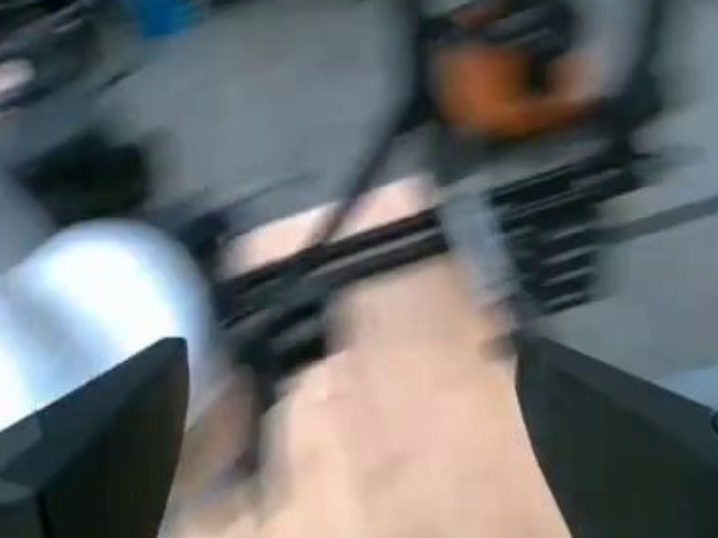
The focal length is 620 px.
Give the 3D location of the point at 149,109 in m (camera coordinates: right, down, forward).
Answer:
(-1.132, -0.862, 3.238)

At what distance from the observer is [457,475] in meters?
0.617

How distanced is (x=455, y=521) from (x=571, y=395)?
1.780 feet

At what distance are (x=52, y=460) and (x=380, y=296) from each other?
0.754 metres

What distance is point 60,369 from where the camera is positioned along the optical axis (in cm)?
26.8

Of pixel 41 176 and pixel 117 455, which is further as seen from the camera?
pixel 41 176

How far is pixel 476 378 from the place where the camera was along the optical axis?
0.692 meters

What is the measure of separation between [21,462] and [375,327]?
2.359ft

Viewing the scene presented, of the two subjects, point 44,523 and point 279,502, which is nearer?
point 44,523

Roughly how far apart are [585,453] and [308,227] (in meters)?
0.848

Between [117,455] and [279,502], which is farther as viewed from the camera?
[279,502]

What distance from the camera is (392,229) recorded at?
85.0 centimetres

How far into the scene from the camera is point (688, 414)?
79 mm

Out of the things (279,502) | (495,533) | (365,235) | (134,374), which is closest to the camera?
(134,374)

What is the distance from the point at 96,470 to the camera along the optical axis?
6.6cm

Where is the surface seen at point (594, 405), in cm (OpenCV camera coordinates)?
(3.1, 1.8, 8.6)

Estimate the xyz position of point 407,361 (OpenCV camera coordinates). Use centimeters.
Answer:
(5.4, 10.7, 72.8)

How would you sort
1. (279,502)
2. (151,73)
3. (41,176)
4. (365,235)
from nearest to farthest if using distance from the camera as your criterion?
1. (41,176)
2. (279,502)
3. (365,235)
4. (151,73)

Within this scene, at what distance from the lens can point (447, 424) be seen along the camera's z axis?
2.166 feet

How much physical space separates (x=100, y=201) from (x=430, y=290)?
0.543 meters

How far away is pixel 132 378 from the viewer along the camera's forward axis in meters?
0.084

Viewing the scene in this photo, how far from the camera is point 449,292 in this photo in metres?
0.790

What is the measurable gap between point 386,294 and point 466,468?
258 mm
